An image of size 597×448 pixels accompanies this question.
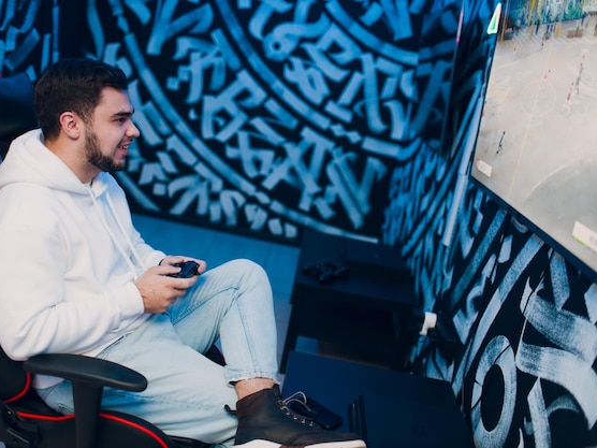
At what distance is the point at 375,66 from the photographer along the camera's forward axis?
12.2 ft

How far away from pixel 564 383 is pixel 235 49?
10.4 feet

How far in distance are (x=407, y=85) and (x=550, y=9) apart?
2.52 meters

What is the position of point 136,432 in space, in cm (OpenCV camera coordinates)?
(-35, 45, 122)

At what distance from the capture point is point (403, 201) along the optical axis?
3.37 m

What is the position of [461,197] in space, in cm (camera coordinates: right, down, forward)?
(58, -10, 202)

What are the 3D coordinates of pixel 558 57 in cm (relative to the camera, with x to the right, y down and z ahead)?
(54, -35, 119)

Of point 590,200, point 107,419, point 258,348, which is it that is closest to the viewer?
point 590,200

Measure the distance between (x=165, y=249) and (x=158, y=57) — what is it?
1316 mm

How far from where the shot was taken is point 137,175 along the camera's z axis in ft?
13.2

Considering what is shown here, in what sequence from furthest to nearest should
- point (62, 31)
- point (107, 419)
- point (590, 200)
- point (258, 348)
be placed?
point (62, 31)
point (258, 348)
point (107, 419)
point (590, 200)

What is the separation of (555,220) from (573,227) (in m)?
0.08

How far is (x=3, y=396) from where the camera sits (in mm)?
1248

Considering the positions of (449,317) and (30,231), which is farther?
(449,317)

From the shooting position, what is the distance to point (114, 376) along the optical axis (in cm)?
112

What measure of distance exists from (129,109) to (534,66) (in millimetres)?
1048

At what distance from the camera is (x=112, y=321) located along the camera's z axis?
133cm

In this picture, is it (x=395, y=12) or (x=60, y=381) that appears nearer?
(x=60, y=381)

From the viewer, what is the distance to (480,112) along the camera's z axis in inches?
72.5

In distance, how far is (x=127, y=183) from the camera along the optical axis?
4.04 metres

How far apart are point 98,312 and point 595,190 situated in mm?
1065

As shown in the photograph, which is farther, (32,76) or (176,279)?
(32,76)

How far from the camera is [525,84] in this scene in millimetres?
1367
